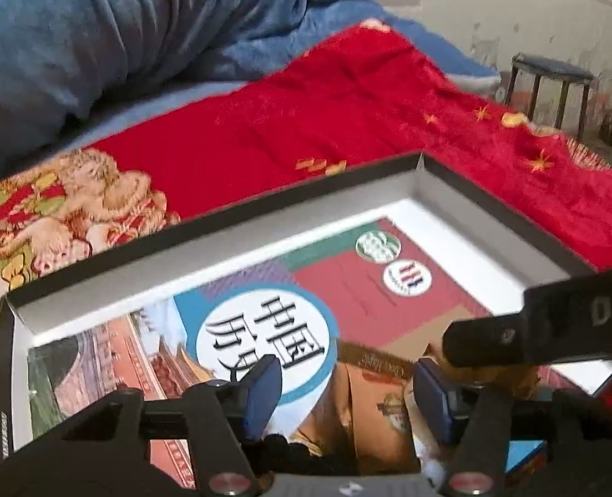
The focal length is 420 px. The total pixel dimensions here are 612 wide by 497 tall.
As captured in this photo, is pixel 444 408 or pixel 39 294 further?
pixel 39 294

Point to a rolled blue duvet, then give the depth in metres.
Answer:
(107,34), 0.472 metres

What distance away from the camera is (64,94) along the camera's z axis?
0.472 m

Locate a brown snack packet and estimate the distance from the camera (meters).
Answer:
[374, 411], 0.147 meters

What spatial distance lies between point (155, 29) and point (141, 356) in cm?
52.6

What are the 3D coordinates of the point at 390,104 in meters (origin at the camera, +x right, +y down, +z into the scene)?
(0.104, -0.184, 0.497)

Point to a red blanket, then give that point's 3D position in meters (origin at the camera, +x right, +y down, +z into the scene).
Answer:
(357, 101), at (0.064, -0.194, 0.518)

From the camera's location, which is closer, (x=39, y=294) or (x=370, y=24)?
(x=39, y=294)

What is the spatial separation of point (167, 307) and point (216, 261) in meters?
0.045

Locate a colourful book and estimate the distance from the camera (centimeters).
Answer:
[268, 323], 22.8 centimeters

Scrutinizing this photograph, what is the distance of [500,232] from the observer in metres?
0.255

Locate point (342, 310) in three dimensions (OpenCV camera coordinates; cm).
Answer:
(2.0, 3.5, 23.2)

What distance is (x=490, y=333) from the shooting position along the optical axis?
12.6 cm

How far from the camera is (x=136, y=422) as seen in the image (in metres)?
0.079

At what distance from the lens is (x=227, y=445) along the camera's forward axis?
7.3cm

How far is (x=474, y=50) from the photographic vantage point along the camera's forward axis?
4.245ft

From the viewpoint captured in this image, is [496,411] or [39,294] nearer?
[496,411]

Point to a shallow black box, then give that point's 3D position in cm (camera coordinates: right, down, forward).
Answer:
(492, 204), at (12.4, -3.0, 25.7)

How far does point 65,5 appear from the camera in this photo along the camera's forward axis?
400 millimetres

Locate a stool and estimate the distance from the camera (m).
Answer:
(555, 67), 1.108 m

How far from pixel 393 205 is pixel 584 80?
1.264 metres

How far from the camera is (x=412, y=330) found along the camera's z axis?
217 millimetres

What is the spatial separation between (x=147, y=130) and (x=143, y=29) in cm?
18.3
